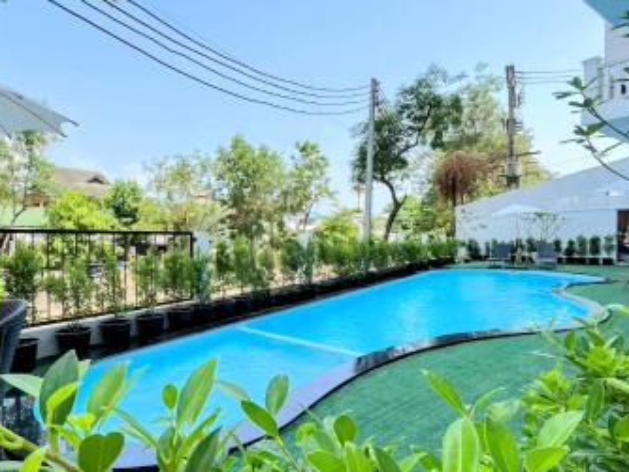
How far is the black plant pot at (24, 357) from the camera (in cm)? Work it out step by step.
Edge pixels: (24, 338), (24, 373)
Actual span ≈ 33.9 cm
Span in pixels = 373 - 338 = 35 px
Focal length ≈ 510 px
Distance = focal length * actual span / span in pixels = 510 * 33.9 / 35 = 494.0 cm
